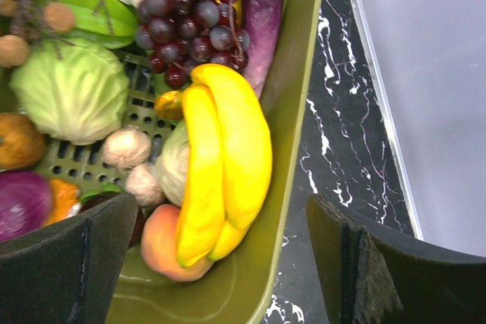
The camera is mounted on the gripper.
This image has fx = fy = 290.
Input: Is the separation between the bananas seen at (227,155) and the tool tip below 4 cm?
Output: No
